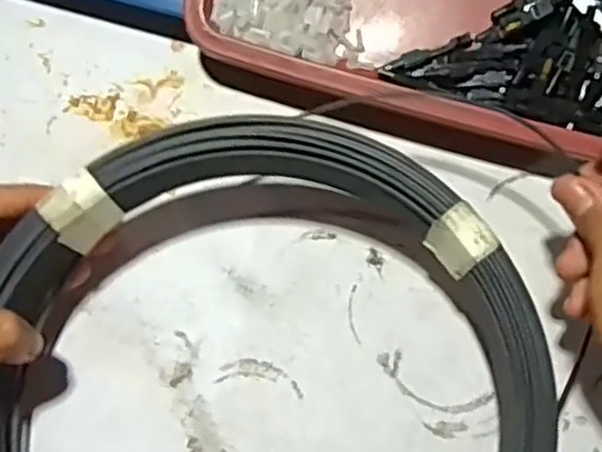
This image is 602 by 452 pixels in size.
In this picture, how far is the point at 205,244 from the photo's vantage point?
0.399 m

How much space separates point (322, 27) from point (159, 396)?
0.756 feet

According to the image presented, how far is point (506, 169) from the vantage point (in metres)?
0.419

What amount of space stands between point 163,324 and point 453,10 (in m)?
0.246

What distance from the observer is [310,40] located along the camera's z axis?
17.07 inches

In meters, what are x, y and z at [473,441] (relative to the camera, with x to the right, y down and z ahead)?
(0.086, 0.108, 0.354)

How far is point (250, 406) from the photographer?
36.1cm

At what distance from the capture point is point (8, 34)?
450 mm

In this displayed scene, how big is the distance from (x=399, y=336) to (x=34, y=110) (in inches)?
9.64

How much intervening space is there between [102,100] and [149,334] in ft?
0.479

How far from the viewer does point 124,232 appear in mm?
395

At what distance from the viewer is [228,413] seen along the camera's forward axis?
0.359 metres

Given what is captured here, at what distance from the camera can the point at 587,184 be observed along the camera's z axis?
0.325 meters

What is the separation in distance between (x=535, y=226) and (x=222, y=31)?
0.663 feet

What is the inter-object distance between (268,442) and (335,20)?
9.71 inches

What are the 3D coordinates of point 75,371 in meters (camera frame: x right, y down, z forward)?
(-0.114, 0.074, 0.365)

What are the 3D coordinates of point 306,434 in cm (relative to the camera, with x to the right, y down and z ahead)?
(0.3, 10.4, 35.4)

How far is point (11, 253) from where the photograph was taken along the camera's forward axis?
1.059 feet
